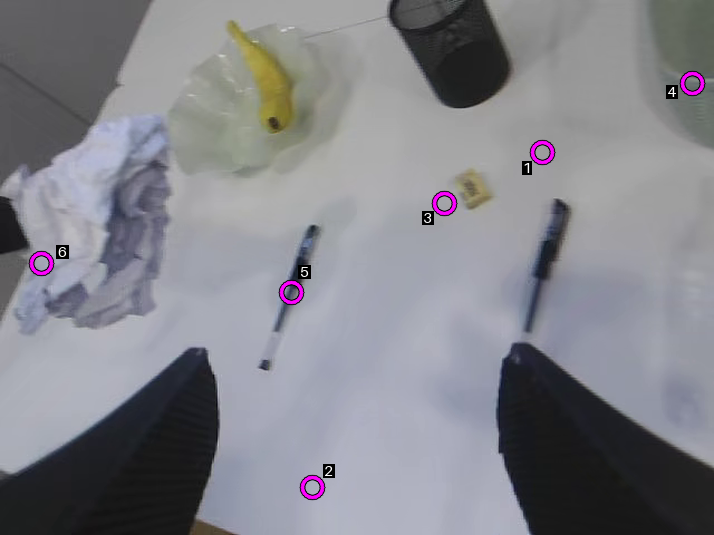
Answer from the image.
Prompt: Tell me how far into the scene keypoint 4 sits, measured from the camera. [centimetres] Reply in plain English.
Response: Keypoint 4 sits 33.0 centimeters from the camera.

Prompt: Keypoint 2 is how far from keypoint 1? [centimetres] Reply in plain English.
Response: The Euclidean distance from keypoint 1 to keypoint 2 measures 33.6 centimeters.

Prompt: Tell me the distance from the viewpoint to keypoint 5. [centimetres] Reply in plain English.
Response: Along the camera's viewing axis, keypoint 5 is 54.2 centimeters out.

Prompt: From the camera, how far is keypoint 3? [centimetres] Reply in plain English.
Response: The depth at keypoint 3 is 49.5 centimeters.

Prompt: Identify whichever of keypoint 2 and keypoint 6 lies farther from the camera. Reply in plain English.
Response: Of keypoint 2 and keypoint 6, the one sitting further away is keypoint 2.

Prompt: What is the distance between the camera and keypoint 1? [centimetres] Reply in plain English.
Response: Keypoint 1 lies at roughly 46.7 centimeters from the camera.

